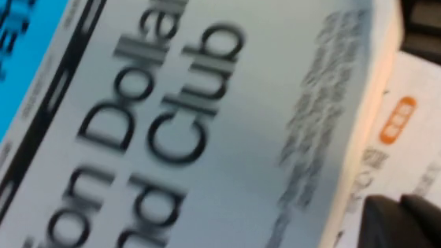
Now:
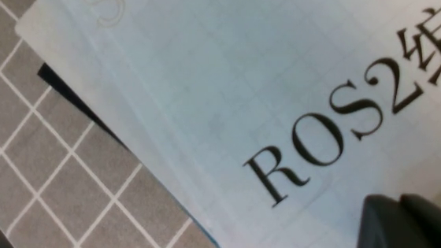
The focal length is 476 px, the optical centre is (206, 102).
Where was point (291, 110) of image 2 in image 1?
out of view
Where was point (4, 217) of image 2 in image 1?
out of view
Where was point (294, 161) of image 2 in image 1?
out of view
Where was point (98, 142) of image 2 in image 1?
out of view
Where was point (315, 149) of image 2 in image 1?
out of view
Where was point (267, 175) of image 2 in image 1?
out of view
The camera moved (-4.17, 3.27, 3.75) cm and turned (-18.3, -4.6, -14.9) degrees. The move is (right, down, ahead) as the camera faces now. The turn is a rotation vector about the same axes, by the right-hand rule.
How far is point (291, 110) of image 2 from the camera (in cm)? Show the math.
In image 1: out of view, so can't triangulate
Depth ≈ 14.3 cm
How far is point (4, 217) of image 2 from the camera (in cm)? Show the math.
In image 1: out of view, so can't triangulate
Depth ≈ 33.3 cm
